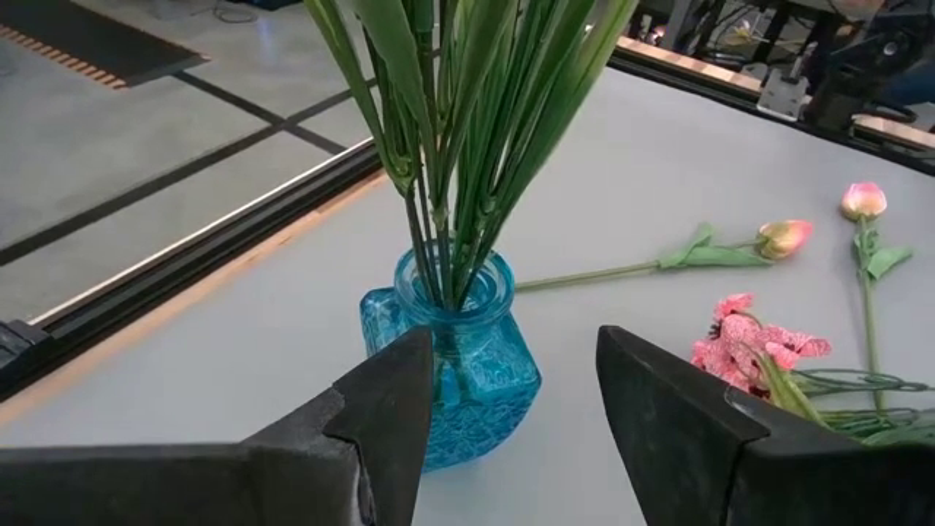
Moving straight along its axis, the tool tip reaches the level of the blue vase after 7 cm.
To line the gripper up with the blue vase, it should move 0 cm left and 5 cm down.
